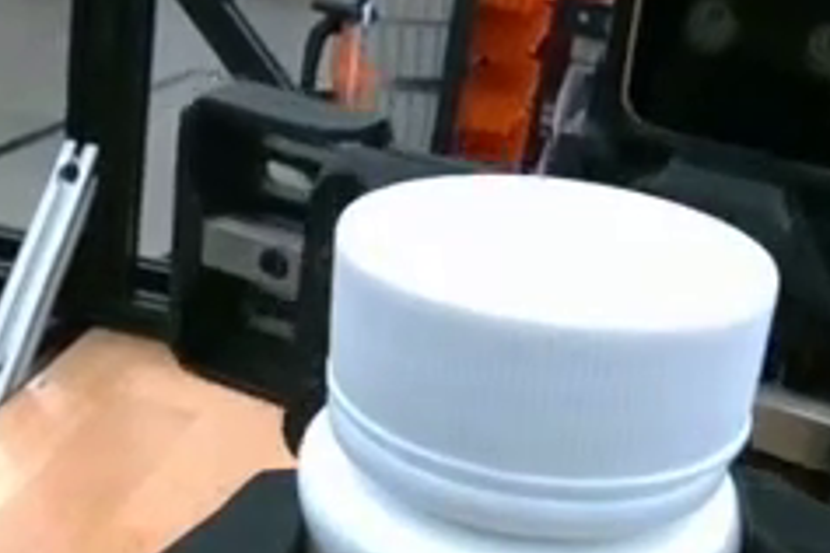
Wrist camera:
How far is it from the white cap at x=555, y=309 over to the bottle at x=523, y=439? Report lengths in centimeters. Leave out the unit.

0.9

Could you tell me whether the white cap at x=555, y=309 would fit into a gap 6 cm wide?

yep

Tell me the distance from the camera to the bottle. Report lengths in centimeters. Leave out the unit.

8.0

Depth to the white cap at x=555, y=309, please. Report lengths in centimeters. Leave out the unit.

7.8

